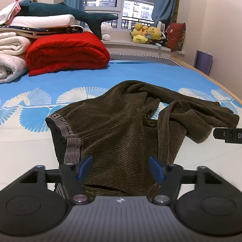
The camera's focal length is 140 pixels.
I'd like the distance from the camera to the surface at column 100, row 136. I need it in mm.
roughly 329mm

what is distance of the surface at column 62, row 98 to the camera
I need it in mm.
roughly 554mm

I need the actual distance from the surface at column 100, row 136 to the surface at column 223, row 66, not the on-screen one. I need it in mm.
roughly 1486mm

How far are the surface at column 175, row 26 and the surface at column 62, row 98 from each other? I need it in mm.
roughly 1527mm

